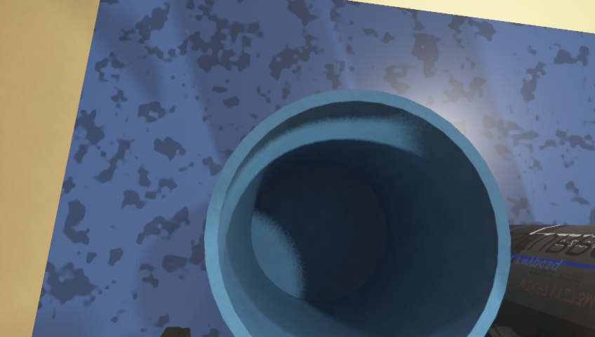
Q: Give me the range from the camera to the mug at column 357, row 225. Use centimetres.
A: Somewhere near 19.6 cm.
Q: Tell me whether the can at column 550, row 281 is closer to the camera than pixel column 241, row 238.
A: yes
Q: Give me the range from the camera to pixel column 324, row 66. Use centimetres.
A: Close to 21.0 cm.
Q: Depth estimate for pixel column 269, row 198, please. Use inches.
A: 7.7 in.
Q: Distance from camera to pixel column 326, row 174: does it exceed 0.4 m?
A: no
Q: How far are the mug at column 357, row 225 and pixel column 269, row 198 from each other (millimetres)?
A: 44 mm or so.
